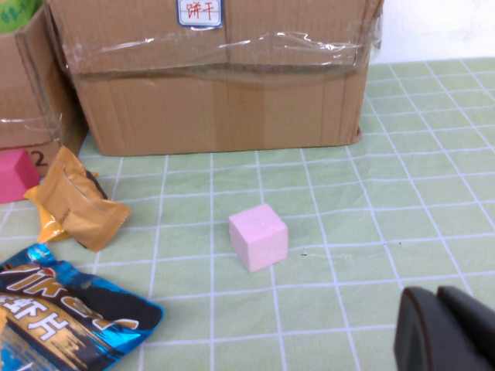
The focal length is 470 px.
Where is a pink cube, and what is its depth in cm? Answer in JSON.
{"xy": [259, 236], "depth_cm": 36.6}
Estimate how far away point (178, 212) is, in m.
0.441
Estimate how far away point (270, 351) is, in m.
0.327
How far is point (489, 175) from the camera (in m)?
0.478
